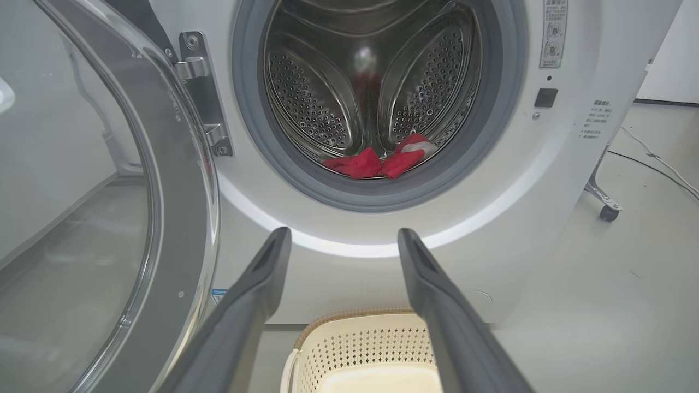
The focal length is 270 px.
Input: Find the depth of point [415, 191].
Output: 36.5 centimetres
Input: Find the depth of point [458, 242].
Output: 39.0 centimetres
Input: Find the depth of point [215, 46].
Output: 27.6 centimetres
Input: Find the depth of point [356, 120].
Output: 62.8 centimetres
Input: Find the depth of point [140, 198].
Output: 21.8 centimetres
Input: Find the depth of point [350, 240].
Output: 41.3 centimetres
